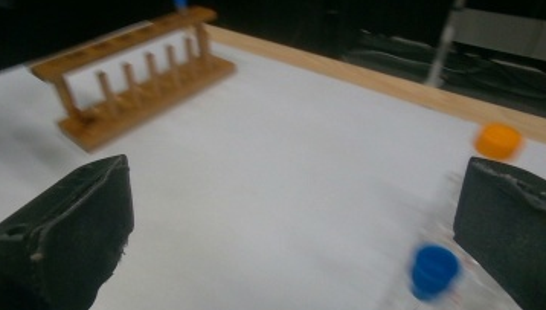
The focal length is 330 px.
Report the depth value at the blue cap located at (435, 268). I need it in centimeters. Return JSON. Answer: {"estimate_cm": 12.4}
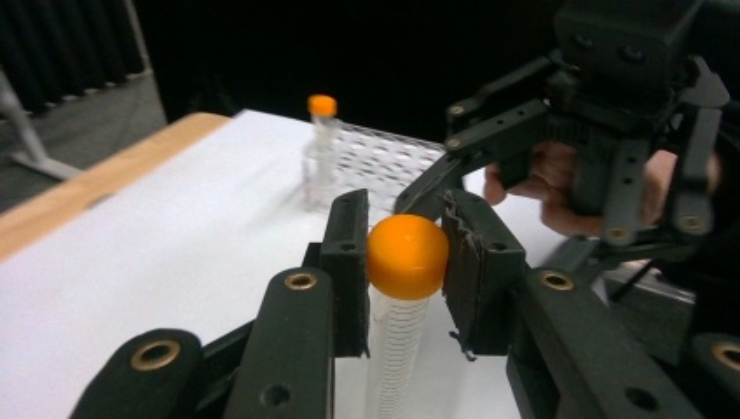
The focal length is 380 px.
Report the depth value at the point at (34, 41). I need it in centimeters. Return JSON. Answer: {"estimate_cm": 173.0}
